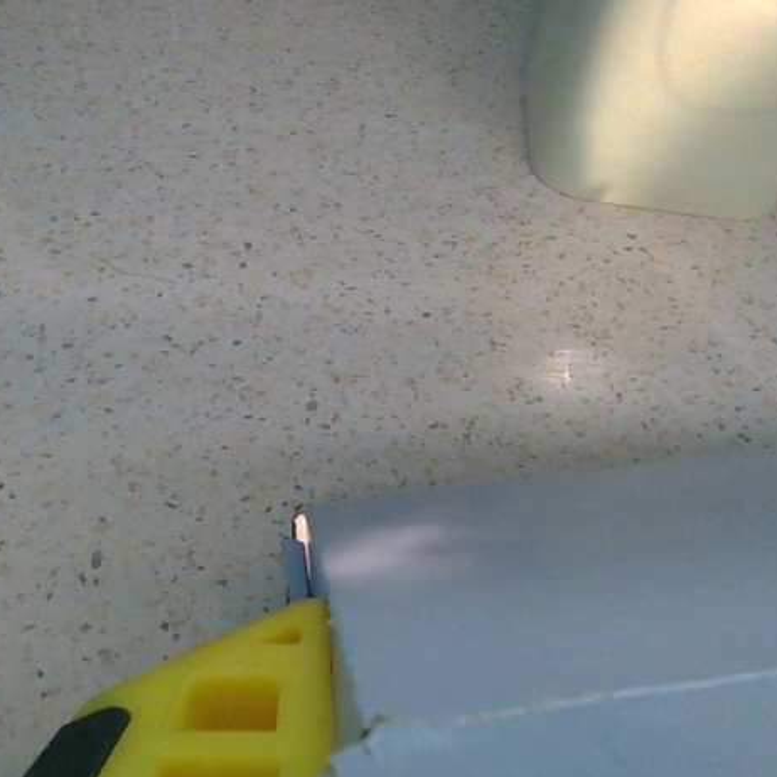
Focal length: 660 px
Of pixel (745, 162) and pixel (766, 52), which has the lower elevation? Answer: pixel (745, 162)
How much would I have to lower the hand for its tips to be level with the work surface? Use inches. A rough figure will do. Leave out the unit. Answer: 4
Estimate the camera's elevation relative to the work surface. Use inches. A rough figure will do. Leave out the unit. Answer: 7
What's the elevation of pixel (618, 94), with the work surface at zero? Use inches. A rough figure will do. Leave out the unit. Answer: 2
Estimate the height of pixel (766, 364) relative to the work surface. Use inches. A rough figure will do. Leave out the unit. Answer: 0
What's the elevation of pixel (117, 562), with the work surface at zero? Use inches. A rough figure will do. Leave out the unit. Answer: 0
